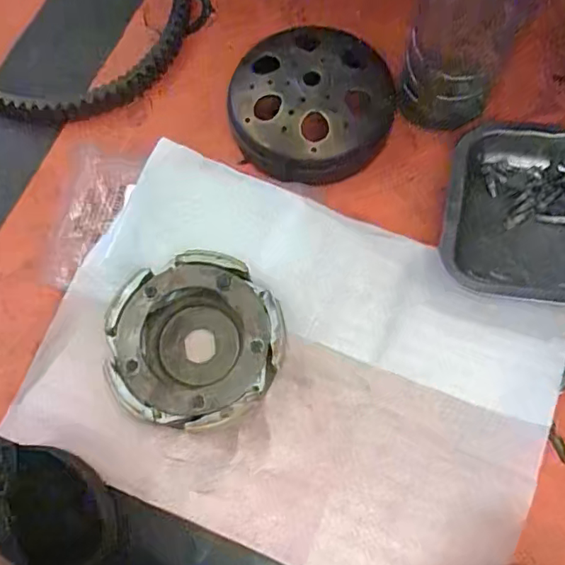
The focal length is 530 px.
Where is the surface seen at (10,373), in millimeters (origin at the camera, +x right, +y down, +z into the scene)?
(-230, 77, 454)

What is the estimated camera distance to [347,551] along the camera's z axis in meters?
0.391

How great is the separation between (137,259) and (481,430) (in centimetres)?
31.4

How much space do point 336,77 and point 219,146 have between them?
0.136 m

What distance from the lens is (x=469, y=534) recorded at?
1.286 feet

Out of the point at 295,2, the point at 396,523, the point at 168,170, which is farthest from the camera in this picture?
the point at 295,2

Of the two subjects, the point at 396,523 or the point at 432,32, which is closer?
the point at 396,523

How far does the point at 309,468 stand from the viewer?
417 mm

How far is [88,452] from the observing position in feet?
1.392

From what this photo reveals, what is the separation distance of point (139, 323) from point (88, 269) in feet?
0.254

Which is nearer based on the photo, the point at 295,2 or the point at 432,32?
the point at 432,32

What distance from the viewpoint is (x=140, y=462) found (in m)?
0.420

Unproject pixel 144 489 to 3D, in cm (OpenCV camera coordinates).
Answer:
(-10.6, 15.9, 41.0)

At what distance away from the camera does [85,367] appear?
43.6 cm

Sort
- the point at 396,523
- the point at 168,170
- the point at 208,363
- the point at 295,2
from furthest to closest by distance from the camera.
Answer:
the point at 295,2, the point at 168,170, the point at 208,363, the point at 396,523

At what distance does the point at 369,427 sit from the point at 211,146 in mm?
313

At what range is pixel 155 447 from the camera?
0.425 meters

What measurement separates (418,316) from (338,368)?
8.0 cm

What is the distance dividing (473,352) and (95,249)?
0.333 metres

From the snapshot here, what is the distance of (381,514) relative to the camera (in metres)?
0.401

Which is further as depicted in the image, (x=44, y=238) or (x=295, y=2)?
(x=295, y=2)

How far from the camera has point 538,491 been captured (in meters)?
0.403

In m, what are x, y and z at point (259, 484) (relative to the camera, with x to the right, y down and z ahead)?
(-0.018, 0.157, 0.415)
